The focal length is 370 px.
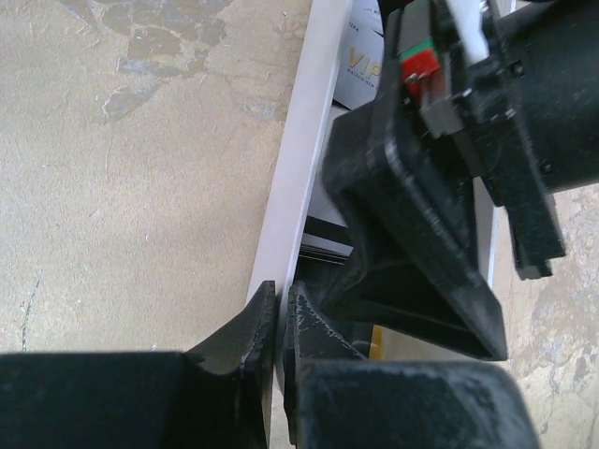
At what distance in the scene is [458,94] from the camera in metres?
0.075

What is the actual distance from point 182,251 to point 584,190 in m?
0.361

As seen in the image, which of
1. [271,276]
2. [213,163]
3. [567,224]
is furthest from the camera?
[567,224]

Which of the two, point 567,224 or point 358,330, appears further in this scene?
point 567,224

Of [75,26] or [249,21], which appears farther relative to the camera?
[249,21]

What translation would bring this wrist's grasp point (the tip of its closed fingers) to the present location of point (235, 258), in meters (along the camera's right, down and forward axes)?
(-0.032, -0.007, 0.063)

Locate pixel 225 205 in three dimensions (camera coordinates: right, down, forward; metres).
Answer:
(-0.046, -0.013, 0.213)

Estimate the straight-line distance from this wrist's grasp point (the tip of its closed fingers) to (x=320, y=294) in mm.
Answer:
65

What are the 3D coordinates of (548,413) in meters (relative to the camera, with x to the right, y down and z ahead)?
(0.197, 0.150, 0.289)

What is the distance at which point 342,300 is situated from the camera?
0.150 m

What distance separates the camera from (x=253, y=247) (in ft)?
0.709

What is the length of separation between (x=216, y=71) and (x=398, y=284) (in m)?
0.170

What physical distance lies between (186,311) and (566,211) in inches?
13.03

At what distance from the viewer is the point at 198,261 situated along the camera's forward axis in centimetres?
20.4

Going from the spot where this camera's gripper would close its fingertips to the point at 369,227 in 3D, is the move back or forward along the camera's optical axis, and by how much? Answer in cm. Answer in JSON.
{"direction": "back", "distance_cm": 5.7}

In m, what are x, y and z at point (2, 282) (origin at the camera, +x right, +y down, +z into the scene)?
(-0.143, 0.026, 0.170)

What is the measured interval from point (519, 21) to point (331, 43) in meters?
0.092

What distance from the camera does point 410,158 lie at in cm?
7.6

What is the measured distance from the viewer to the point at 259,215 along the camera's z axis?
0.720 feet

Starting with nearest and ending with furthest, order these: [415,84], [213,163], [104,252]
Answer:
[415,84], [104,252], [213,163]

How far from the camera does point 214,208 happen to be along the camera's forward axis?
0.690ft

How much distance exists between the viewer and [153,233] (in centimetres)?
19.7

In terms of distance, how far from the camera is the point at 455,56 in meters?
0.082

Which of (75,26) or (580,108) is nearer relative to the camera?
(580,108)

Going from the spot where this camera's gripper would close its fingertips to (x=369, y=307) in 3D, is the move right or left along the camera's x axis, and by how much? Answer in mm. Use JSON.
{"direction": "right", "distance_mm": 35}

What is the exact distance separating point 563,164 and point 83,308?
20.8cm

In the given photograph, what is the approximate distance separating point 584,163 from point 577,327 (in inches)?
11.38
